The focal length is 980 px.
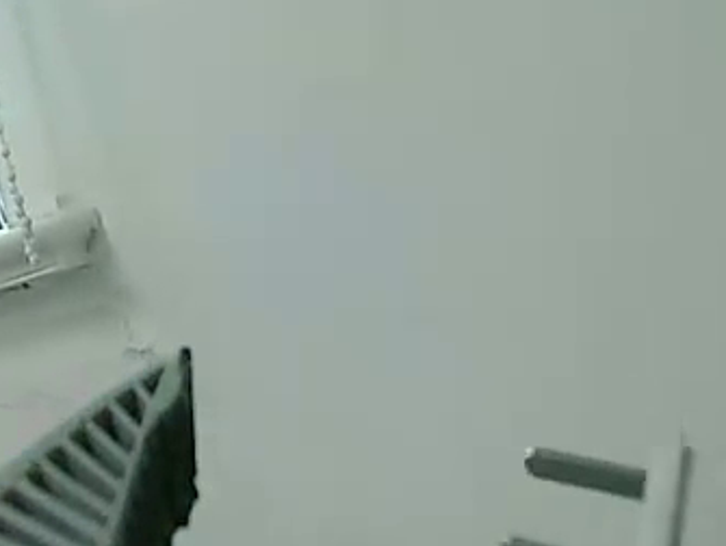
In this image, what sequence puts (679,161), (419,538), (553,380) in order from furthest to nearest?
(419,538)
(553,380)
(679,161)

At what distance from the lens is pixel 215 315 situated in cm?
54.2

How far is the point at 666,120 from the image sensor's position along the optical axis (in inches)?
17.56

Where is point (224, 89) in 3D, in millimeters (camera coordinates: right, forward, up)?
(-74, 516, 98)

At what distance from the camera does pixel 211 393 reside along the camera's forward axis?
1.808ft

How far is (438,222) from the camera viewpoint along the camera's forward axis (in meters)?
0.490

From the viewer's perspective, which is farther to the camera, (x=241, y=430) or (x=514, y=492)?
(x=241, y=430)

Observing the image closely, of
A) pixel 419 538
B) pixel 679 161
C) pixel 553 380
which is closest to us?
pixel 679 161

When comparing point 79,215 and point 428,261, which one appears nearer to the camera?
point 428,261

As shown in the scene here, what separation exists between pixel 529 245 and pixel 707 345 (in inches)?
3.53

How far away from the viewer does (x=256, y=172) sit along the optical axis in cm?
51.8

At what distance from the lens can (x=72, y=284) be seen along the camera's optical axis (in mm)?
570

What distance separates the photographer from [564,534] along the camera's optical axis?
497 mm

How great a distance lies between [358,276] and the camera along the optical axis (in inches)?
20.04

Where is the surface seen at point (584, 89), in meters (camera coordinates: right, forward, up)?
(0.102, 0.455, 0.085)

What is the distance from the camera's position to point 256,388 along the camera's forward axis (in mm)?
541

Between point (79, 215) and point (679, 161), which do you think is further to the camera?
point (79, 215)

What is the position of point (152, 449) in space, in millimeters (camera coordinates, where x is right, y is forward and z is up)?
(-22, 104, -19)

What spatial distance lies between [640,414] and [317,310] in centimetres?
16.6

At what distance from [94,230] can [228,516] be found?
0.591ft

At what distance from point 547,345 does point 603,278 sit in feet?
0.140

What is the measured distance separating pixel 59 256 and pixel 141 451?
468 mm

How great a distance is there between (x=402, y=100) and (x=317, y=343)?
0.137 meters
